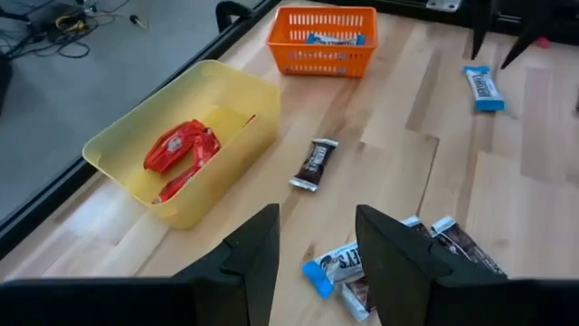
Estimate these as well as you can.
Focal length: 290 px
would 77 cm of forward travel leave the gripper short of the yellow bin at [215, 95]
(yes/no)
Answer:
No.
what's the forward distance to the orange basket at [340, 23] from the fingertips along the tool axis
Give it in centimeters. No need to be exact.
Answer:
Around 42 cm.
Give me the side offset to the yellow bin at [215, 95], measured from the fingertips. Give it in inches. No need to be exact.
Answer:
Left by 5 in.
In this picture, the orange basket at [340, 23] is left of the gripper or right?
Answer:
Right.
